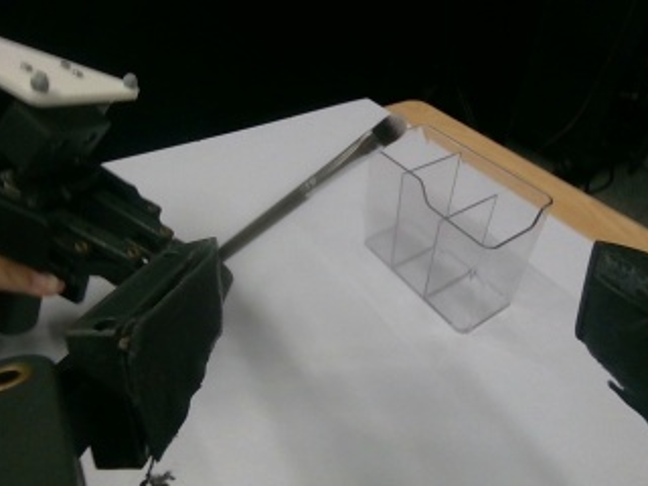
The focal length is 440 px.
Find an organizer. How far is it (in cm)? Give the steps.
Location: (452, 217)
Endpoints: (369, 185), (524, 274)
Size in pixels = sqrt((524 - 369)**2 + (274 - 185)**2) = 179 px
Real size ~ 13.4 cm
Depth = focal length * real size / size in pixels = 440 * 13.4 / 179 = 32.9 cm
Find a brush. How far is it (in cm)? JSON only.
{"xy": [389, 128], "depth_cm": 17.8}
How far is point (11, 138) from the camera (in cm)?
19.8
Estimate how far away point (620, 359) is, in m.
0.079
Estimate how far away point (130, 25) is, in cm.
84.9
